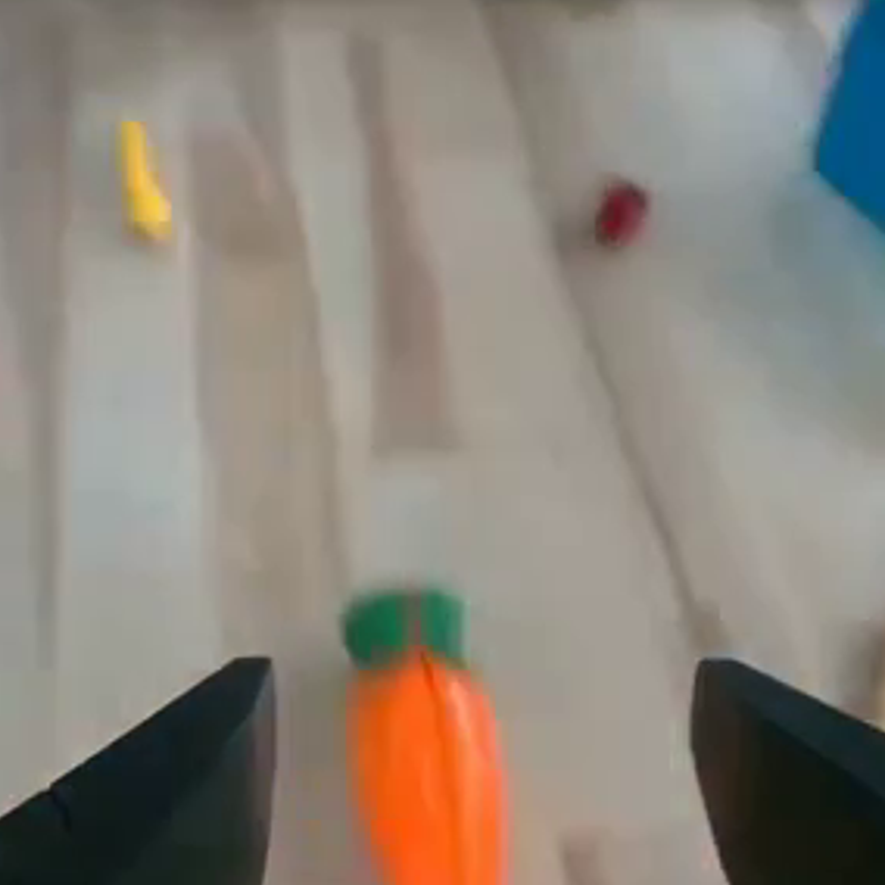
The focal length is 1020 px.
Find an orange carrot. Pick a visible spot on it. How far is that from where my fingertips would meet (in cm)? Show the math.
Where the fingertips would meet: pixel (511, 702), depth ≈ 10.9 cm
Orange carrot: pixel (428, 774), depth ≈ 24.1 cm
Ahead = object depth − fingertip depth = 24.1 − 10.9 = 13.2 cm
Right of the fingertips ≈ -0.7 cm
Down from the fingertips ≈ 4.0 cm
Distance = √(ahead² + right² + down²) = √(13.2² + (-0.7)² + 4.0²) = 13.8 cm
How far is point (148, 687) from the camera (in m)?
0.282
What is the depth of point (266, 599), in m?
0.300
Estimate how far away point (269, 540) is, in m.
0.312
